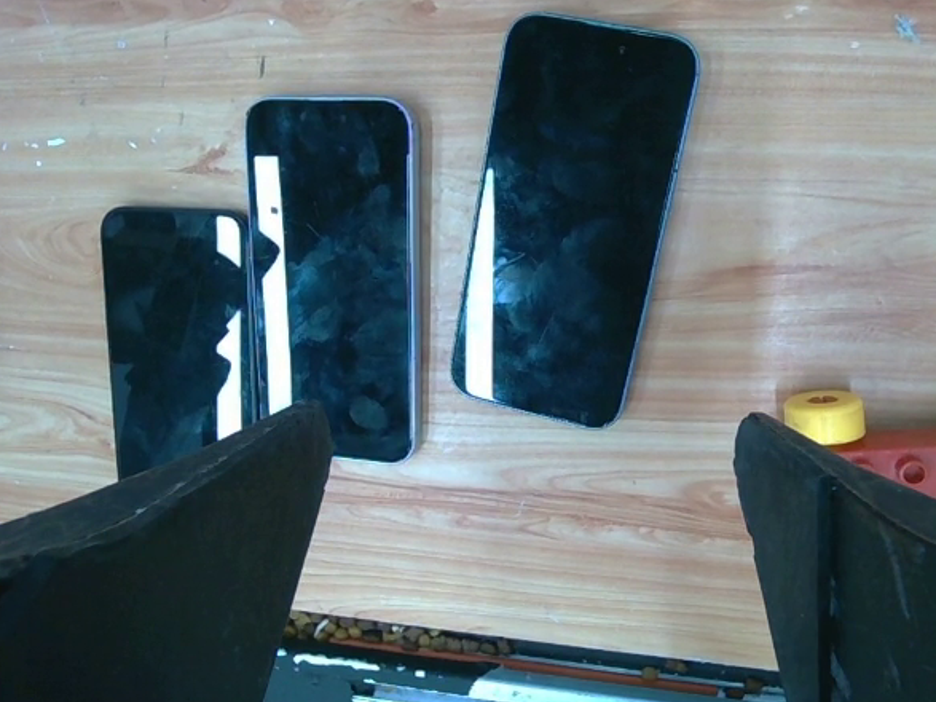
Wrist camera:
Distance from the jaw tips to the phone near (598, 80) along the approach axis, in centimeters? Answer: 14 centimeters
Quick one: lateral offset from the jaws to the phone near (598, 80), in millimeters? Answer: 21 millimeters to the right
